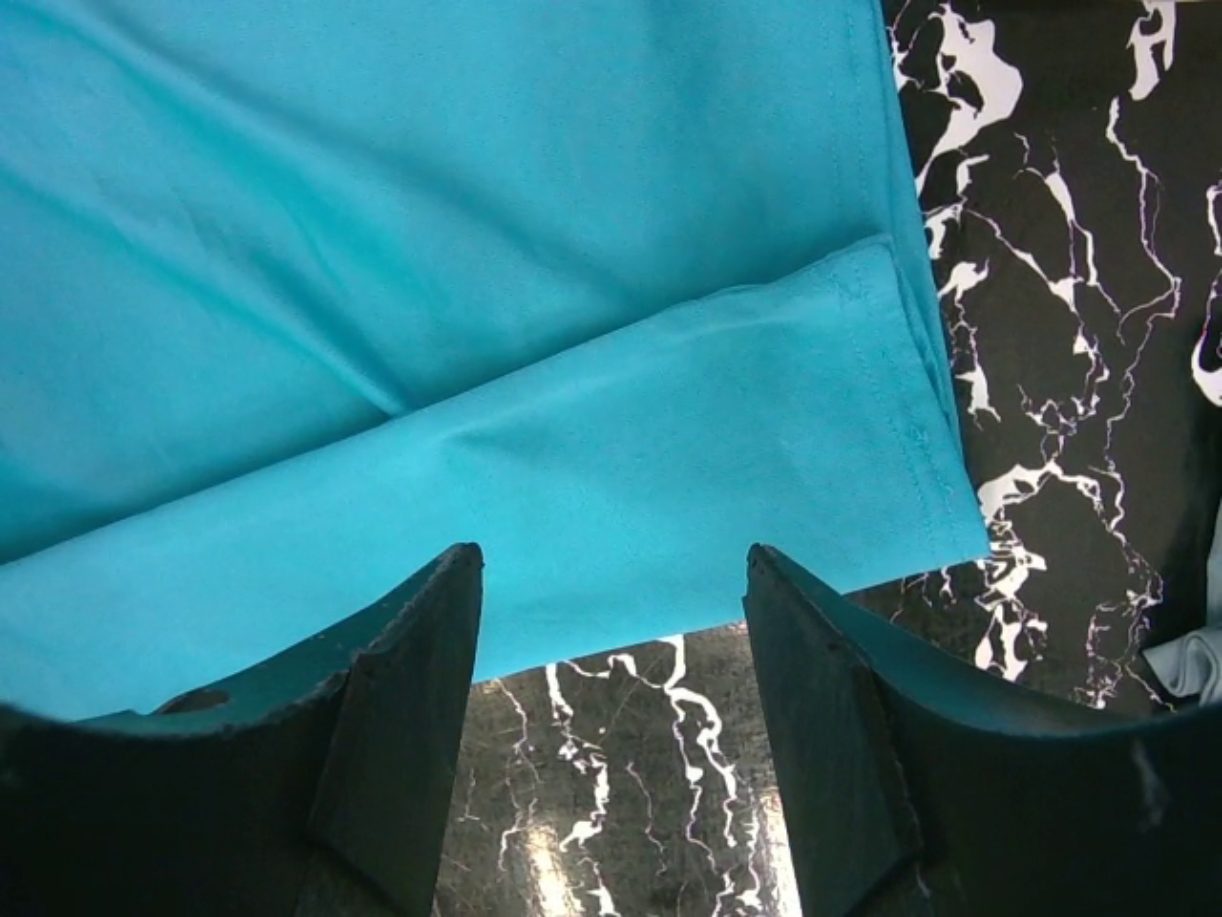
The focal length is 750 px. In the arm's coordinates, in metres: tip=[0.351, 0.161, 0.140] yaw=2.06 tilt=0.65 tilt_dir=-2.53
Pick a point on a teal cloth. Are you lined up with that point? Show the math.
Teal cloth: at (350, 266)
Spot straight below the gripper: (645, 445)
Offset right in the image ≈ -0.103 m
Offset up in the image ≈ 0.063 m
Image right, in the arm's axes = (cos(yaw), sin(yaw)) = (cos(2.06), sin(2.06)) = (-0.470, 0.883)
Image up, in the arm's axes = (-sin(yaw), cos(yaw)) = (-0.883, -0.470)
Move = offset right × image right + offset up × image up = -0.103 × (-0.470, 0.883) + 0.063 × (-0.883, -0.470) = (-0.007, -0.121) m
Goal = tip + move = (0.351, 0.161) + (-0.007, -0.121) = (0.344, 0.040) m
Distance to move = √((-0.007)² + (-0.121)²) = 0.121 m
Lined up (within 0.02 m)? 0.121 ≥ 0.02, so no
